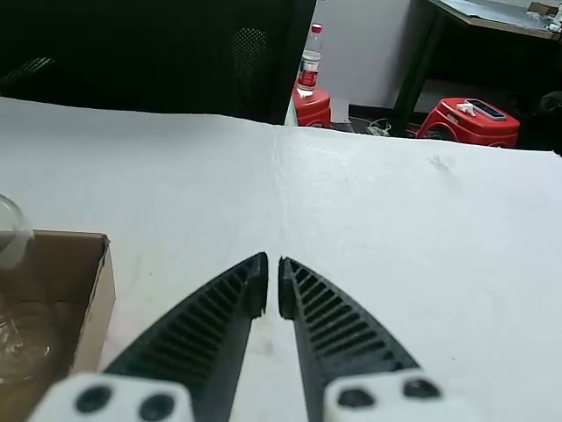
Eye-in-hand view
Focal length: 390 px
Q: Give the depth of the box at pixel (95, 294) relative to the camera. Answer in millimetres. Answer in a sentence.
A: By my estimate, the box at pixel (95, 294) is 185 millimetres from the camera.
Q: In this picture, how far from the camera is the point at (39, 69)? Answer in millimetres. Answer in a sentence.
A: From where the picture was taken, the point at (39, 69) is about 474 millimetres away.
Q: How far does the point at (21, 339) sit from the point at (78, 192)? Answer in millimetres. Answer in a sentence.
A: The distance from the point at (78, 192) to the point at (21, 339) is 136 millimetres.
